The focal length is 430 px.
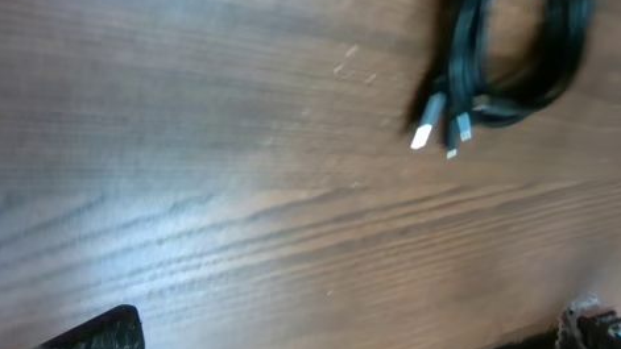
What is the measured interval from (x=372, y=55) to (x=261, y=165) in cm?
8.1

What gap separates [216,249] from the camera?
239 mm

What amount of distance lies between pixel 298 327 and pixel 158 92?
18.3cm

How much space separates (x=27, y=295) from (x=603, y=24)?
379mm

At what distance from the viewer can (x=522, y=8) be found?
247 millimetres

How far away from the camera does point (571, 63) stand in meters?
0.256

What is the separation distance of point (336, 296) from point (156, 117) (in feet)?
0.565

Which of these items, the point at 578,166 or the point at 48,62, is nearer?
the point at 48,62

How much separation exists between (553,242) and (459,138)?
21.1cm

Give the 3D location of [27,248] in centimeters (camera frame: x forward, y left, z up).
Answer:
(20.0, 12.3, -3.2)

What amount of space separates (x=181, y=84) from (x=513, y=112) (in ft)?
0.635

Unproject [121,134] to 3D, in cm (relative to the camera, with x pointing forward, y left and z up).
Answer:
(19.3, 8.0, 1.7)

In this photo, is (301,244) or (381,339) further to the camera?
(381,339)

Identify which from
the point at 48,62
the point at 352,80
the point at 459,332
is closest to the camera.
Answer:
the point at 48,62

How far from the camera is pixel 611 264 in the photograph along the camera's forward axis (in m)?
0.470

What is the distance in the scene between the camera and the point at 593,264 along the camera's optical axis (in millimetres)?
449

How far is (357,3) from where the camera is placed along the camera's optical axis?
0.207 metres

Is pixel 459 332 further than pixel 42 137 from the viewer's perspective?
Yes

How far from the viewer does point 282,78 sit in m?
0.209

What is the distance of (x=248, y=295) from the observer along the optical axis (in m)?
0.264

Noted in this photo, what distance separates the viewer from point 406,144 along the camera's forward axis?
0.850 feet

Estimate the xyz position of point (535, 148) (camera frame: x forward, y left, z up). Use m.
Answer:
(0.312, -0.173, 0.020)

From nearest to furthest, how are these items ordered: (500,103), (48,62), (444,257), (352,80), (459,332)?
(48,62) < (352,80) < (500,103) < (444,257) < (459,332)
